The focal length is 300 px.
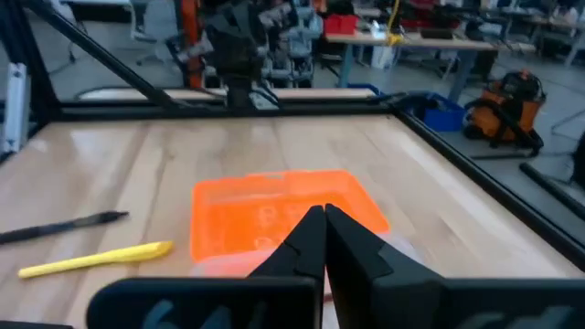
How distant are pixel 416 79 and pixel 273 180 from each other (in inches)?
139.88

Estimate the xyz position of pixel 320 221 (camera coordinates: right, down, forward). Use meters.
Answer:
(0.008, 0.017, 0.089)

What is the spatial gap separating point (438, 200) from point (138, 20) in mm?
3383

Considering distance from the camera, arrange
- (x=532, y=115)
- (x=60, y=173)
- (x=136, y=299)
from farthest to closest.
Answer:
(x=532, y=115), (x=60, y=173), (x=136, y=299)

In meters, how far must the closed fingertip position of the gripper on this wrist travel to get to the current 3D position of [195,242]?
0.263

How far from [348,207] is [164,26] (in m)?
2.379

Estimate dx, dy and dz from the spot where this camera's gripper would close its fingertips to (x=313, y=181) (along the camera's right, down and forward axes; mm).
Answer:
(17, 4, 309)

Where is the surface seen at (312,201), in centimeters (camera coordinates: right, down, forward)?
(2.5, 4.9, 40.4)

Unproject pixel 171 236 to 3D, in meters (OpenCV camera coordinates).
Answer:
(-0.141, 0.082, 0.339)

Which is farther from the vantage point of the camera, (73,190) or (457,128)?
(457,128)

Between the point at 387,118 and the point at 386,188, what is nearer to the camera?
the point at 386,188

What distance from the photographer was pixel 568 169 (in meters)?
2.099

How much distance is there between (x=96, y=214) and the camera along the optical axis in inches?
14.03

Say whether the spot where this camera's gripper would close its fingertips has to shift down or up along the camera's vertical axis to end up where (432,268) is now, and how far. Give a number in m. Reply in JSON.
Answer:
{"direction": "down", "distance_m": 0.096}

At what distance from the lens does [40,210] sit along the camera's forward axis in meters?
0.358

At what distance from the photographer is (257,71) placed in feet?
1.956

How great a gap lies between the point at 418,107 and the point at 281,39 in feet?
4.988

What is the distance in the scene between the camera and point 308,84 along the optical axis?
2.155 m

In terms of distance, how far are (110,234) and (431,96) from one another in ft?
9.026

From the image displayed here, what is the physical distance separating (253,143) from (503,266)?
0.405m

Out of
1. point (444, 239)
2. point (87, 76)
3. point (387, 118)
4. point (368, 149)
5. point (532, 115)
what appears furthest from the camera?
point (87, 76)

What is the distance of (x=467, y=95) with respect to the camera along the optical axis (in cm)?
325.4

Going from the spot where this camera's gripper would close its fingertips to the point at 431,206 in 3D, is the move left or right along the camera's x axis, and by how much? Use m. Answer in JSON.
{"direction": "right", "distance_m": 0.186}

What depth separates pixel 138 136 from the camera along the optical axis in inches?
20.80

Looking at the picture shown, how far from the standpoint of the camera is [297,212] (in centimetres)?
38.5

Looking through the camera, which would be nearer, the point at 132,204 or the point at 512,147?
the point at 132,204

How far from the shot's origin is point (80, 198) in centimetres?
38.0
